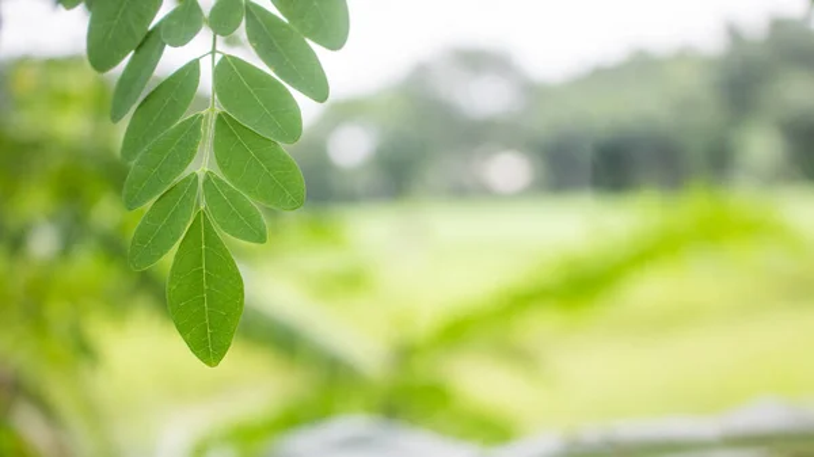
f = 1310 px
The actual distance between the small oval leaflet at column 205, row 292 and pixel column 315, row 82 is close to 1.5in.
distance from pixel column 288, row 54 to pixel column 305, row 84 is roughly 0.2in
In camera coordinates, pixel column 282, row 30 has a depth of 8.0in.
The camera sees the small oval leaflet at column 205, row 292 at a depth of 7.3in.
The distance from the camera to pixel column 315, row 82 is 8.0in.
Seen from the camera, pixel column 288, row 54 lies at a depth of 8.0in.
The distance from the camera to pixel column 305, row 84 comes out to 8.0in.
